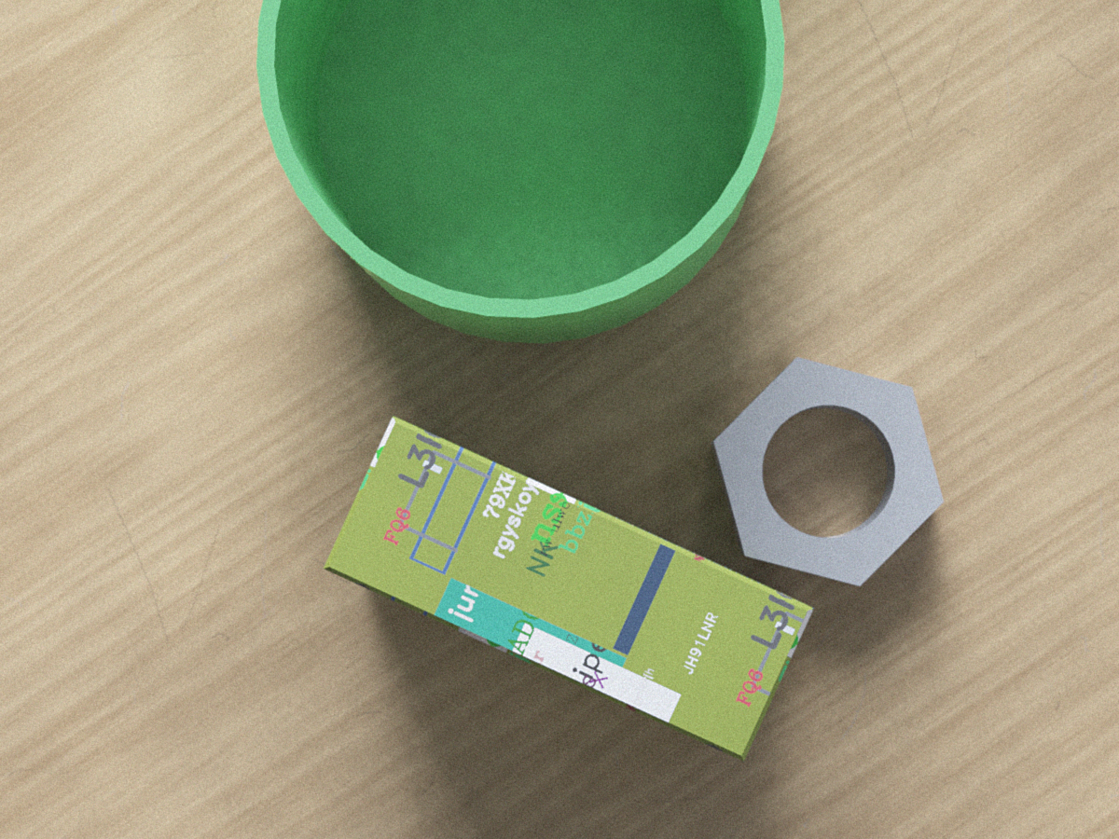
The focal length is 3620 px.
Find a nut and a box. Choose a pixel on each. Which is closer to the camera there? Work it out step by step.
Nut: pixel (897, 443), depth ≈ 67.8 cm
Box: pixel (568, 588), depth ≈ 61.3 cm
Compare the depths: 61.3 < 67.8
Closer: box
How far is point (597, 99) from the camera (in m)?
0.70
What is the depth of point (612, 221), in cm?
69.6
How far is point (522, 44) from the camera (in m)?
0.70
